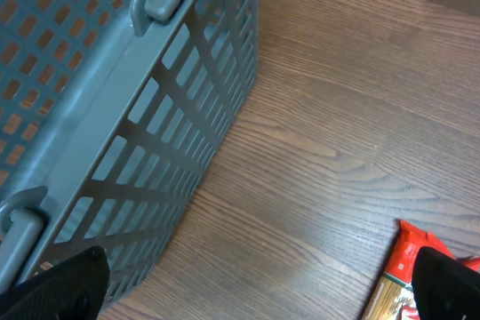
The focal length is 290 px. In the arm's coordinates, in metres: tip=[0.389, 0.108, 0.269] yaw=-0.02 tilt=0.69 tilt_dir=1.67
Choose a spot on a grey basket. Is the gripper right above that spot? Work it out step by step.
Grey basket: at (111, 87)
Spot straight below the gripper: (276, 237)
Gap right in the picture ≈ -0.059 m
Gap up in the picture ≈ 0.067 m
Picture right, in the arm's axes = (cos(yaw), sin(yaw)) = (cos(-0.02), sin(-0.02)) = (1.000, -0.020)
Picture up, in the arm's axes = (-sin(yaw), cos(yaw)) = (0.020, 1.000)
Move = gap right * picture right + gap up * picture up = -0.059 * (1.000, -0.020) + 0.067 * (0.020, 1.000) = (-0.058, 0.068) m
New position = tip + move = (0.389, 0.108) + (-0.058, 0.068) = (0.331, 0.176) m
Distance to move = sqrt((-0.058)^2 + 0.068^2) = 0.089 m
Lined up (within 0.02 m)? 0.089 >= 0.02, so no
